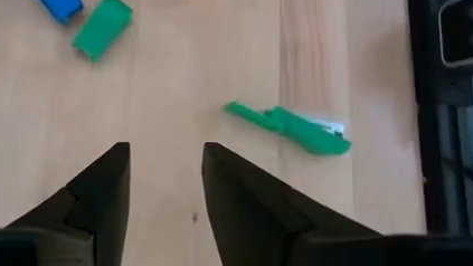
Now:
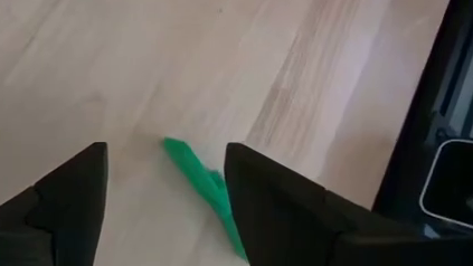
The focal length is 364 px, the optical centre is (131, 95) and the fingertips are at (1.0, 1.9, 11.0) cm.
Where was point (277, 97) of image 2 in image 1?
[288, 48]
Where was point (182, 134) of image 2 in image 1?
[235, 97]
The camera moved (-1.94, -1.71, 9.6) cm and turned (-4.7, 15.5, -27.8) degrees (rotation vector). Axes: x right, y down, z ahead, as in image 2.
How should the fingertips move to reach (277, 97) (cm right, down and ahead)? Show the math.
Match in image 1: (288, 48)
Lens distortion: small
Without the rotation = (288, 48) rotated by (4.7, -15.5, 27.8) degrees = (195, 74)
Parallax in x = 195 − 277 = -82 px
Pixels from centre = 195 − 131 = 64 px
Depth = (focal length × move right − pixels from centre × move ahead) ÷ parallax = (364 × (-1.94) − 64 × 9.6) ÷ (-82) = (-706.16 − 614.4) ÷ (-82) = -1320.56 ÷ (-82) = 16.1 cm
Right of the camera = (x − centre x) × depth ÷ focal length = (277 − 131) × 16.1 ÷ 364 = 6.5 cm
Down from the camera = (y − centre y) × depth ÷ focal length = (97 − 95) × 16.1 ÷ 364 = 0.1 cm
From the fingertips = (right, down, depth) − fingertips = (6.5, 0.1, 16.1) − (1.0, 1.9, 11.0) = (5.5, -1.8, 5.1) cm
Is that point where the fingertips would close? no
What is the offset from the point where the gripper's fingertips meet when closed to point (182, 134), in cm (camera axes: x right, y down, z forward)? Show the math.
Match in image 1: (235, 97)
Lens distortion: small
Without the rotation = (235, 97) rotated by (4.7, -15.5, 27.8) degrees = (132, 92)
Parallax in x = 132 − 182 = -50 px
Pixels from centre = 132 − 131 = 1 px
Depth = (focal length × move right − pixels from centre × move ahead) ÷ parallax = (364 × (-1.94) − 1 × 9.6) ÷ (-50) = (-706.16 − 9.6) ÷ (-50) = -715.76 ÷ (-50) = 14.3 cm
Right of the camera = (x − centre x) × depth ÷ focal length = (182 − 131) × 14.3 ÷ 364 = 2.0 cm
Down from the camera = (y − centre y) × depth ÷ focal length = (134 − 95) × 14.3 ÷ 364 = 1.5 cm
From the fingertips = (right, down, depth) − fingertips = (2.0, 1.5, 14.3) − (1.0, 1.9, 11.0) = (1.0, -0.4, 3.3) cm
Is that point where the fingertips would close? no
